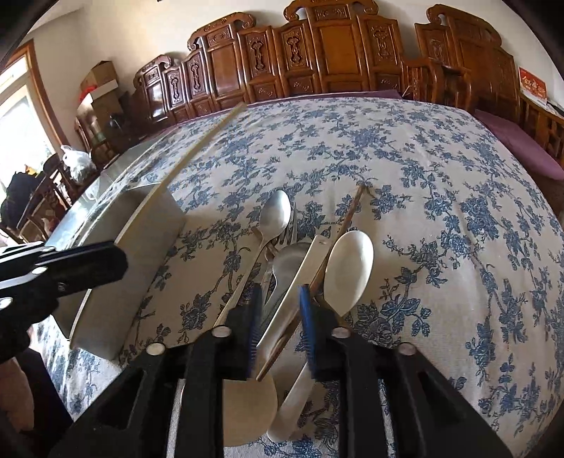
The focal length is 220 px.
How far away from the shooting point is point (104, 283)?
0.079 metres

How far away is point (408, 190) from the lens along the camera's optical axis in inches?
8.00

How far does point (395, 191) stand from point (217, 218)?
20.0cm

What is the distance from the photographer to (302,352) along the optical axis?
0.128 m

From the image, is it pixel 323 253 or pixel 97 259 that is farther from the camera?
pixel 323 253

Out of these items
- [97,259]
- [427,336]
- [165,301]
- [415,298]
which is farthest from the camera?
[165,301]

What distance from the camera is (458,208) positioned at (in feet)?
0.559

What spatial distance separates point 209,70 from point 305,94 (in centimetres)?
68.8

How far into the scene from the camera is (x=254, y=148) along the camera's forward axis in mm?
347

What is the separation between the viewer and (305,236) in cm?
19.4

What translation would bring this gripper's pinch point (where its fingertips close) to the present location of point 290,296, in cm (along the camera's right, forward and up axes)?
(0.5, 0.3, 0.0)

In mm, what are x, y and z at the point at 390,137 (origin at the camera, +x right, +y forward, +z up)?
(176, 289, 161)

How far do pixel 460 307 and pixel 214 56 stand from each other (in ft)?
5.273

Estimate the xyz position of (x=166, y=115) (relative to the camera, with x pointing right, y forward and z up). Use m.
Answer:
(-0.914, 1.360, 0.982)

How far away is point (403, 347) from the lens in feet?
0.219

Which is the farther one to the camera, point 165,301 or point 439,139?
point 439,139

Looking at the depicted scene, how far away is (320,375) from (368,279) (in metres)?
0.088

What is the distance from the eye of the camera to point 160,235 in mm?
210

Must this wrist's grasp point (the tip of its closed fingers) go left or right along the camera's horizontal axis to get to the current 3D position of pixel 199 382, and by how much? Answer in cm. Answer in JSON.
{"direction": "left", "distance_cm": 2.6}

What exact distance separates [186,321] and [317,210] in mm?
160

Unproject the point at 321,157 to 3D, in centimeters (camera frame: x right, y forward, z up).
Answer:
(5.5, 28.0, 11.0)

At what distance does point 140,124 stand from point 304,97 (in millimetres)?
1536

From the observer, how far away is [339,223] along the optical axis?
19.5 cm

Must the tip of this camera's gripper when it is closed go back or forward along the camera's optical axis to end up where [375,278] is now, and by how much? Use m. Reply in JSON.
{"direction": "forward", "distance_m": 0.022}

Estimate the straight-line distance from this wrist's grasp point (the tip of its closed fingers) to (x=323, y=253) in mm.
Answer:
47

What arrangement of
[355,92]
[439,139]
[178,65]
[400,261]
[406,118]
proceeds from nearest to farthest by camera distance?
[400,261] < [439,139] < [406,118] < [355,92] < [178,65]

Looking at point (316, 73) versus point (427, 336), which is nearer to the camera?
point (427, 336)
